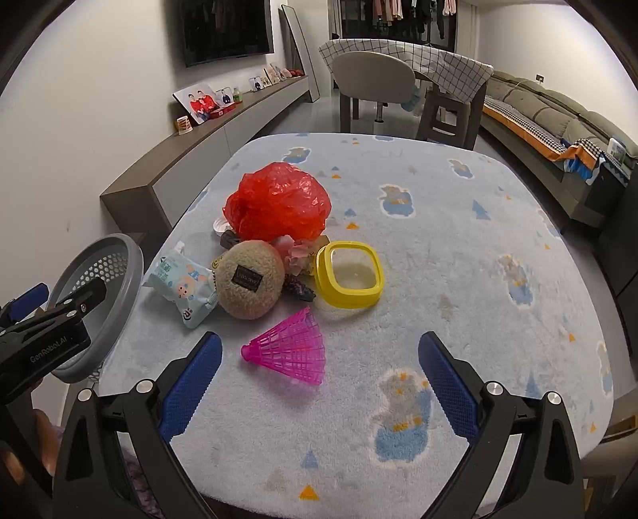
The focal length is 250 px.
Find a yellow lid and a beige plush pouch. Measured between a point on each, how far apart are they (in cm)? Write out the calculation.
Yellow lid: at (349, 276), depth ≈ 26.5 cm
Beige plush pouch: at (249, 282), depth ≈ 20.9 cm
Gap across the image ≈ 9.3 cm
Depth gap = 26.5 - 20.9 = 5.6 cm
Distance = √(gap across the image² + depth gap²) = √(9.3² + 5.6²) = 10.9 cm
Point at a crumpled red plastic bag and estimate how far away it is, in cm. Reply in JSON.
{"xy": [279, 204], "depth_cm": 21.4}
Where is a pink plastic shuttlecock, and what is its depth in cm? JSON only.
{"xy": [291, 347], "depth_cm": 20.6}
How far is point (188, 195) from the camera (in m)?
0.799
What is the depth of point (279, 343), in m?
0.204
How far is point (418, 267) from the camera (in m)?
0.269
